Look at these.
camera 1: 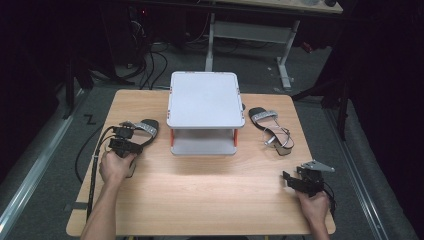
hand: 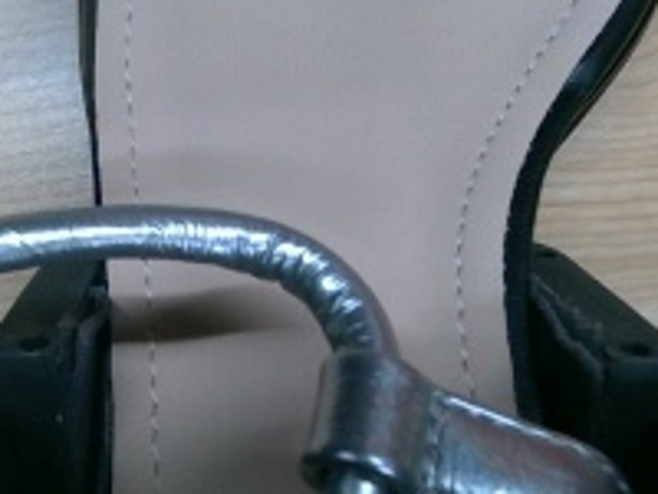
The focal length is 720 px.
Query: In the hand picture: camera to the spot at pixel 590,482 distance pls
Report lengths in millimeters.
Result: 69
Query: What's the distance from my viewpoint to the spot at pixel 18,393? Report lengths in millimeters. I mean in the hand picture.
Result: 68
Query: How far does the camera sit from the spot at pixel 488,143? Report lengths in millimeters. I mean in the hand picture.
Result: 85
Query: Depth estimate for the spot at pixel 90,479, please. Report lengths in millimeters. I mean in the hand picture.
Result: 77
